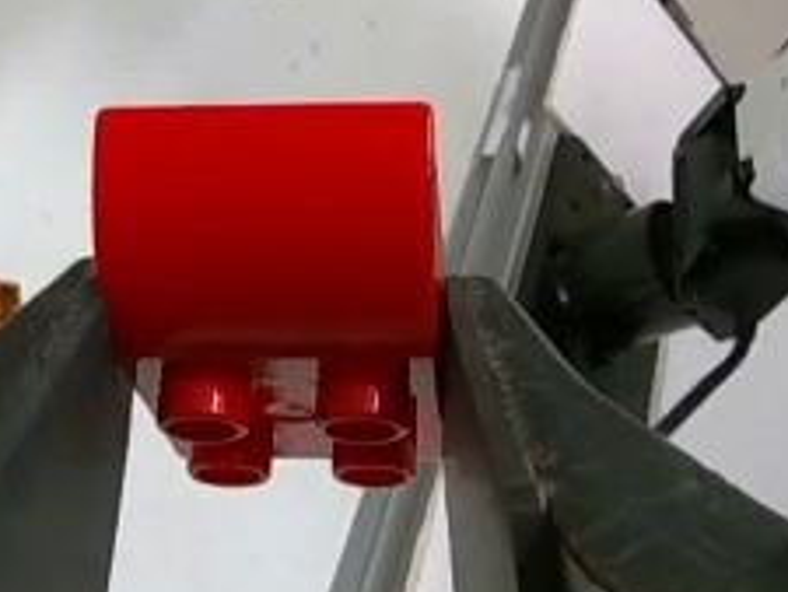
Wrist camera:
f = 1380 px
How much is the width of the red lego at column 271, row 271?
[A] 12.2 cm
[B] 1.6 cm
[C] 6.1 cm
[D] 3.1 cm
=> [D]
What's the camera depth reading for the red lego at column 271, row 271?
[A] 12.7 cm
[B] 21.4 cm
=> [A]
